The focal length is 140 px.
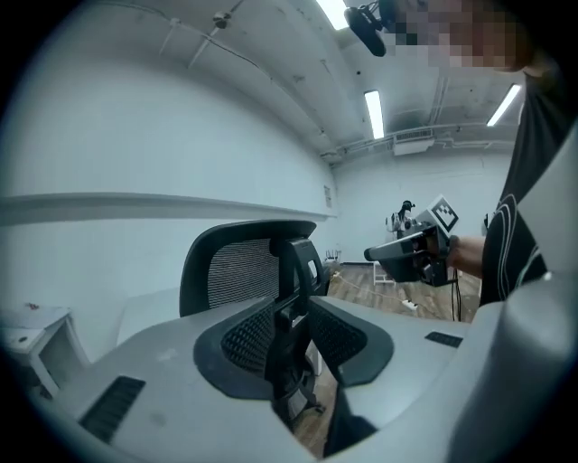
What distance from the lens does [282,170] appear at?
6.122ft

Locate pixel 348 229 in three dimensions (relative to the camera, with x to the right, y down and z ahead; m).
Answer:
(1.526, -0.034, 3.495)

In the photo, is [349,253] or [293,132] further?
[349,253]

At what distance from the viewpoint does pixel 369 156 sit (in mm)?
3030

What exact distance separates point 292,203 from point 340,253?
92.91 inches

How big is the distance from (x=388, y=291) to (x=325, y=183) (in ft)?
8.571

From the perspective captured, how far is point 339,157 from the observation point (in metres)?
3.193

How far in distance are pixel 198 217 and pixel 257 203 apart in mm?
652

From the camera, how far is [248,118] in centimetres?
139.8

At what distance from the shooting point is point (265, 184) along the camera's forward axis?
1604mm

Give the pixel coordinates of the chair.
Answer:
(234, 271)

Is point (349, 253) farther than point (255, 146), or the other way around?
point (349, 253)

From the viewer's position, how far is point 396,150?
2369mm

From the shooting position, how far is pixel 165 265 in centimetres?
80.5

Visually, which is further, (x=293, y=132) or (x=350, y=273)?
(x=350, y=273)

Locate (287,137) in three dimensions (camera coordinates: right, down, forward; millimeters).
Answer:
(-59, -1582, 2044)

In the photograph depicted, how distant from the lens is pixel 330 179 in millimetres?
3398

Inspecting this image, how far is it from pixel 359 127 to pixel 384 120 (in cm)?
55.8
